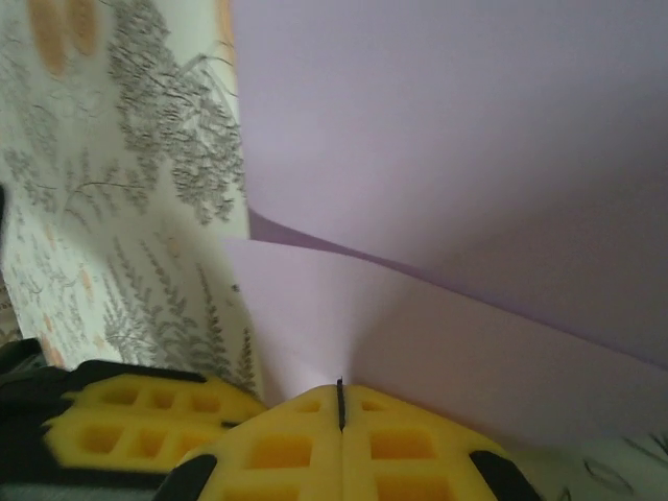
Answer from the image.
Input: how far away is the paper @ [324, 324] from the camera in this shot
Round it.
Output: That's 0.10 m.
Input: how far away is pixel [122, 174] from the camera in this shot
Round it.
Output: That's 0.16 m.
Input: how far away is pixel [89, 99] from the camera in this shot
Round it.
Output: That's 0.16 m.
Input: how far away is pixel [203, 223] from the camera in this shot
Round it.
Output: That's 0.13 m.
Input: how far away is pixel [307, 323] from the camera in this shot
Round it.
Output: That's 0.10 m.
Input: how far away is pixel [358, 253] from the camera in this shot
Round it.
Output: That's 0.09 m.
